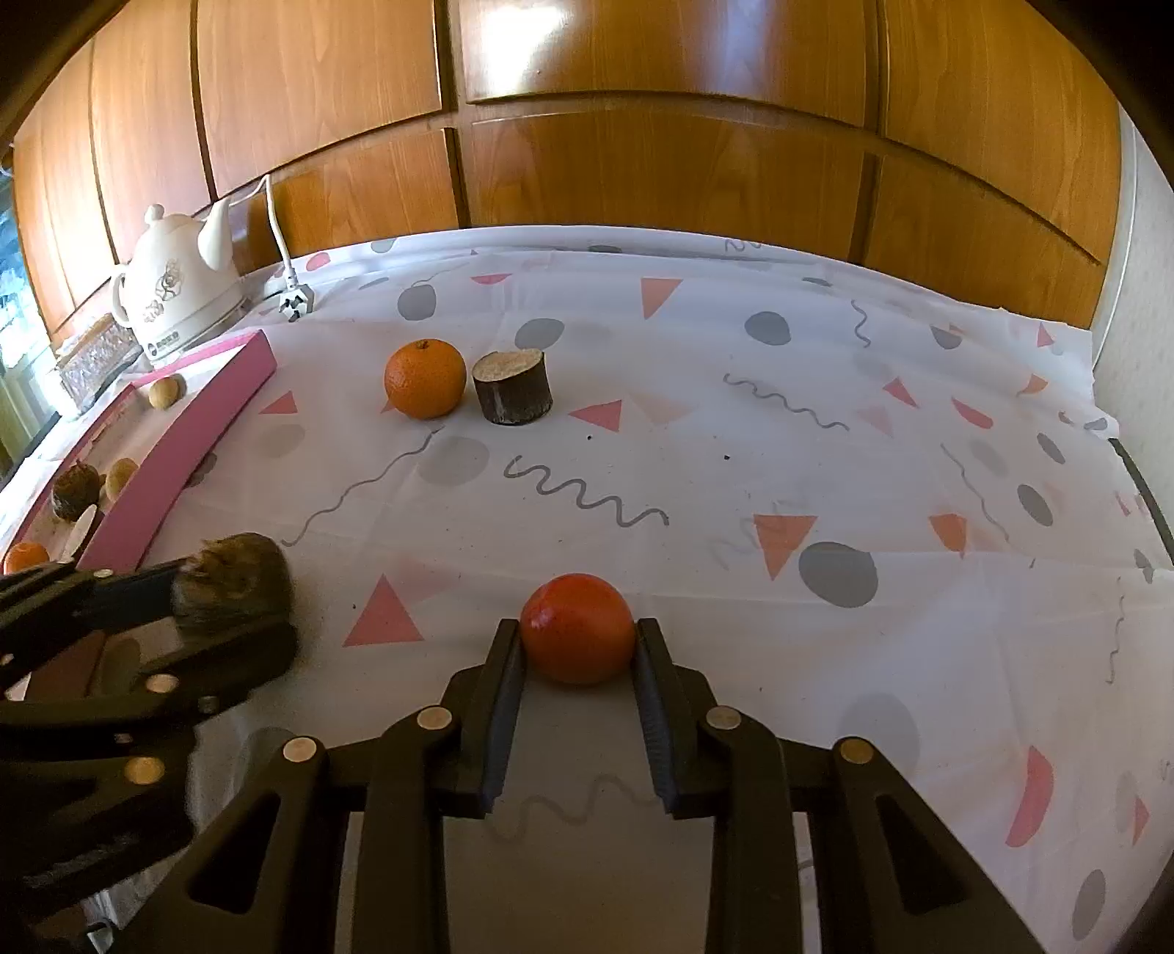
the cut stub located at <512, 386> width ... 3.2 cm.
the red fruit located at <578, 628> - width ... 2.9 cm.
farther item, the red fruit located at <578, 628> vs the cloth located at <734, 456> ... The cloth.
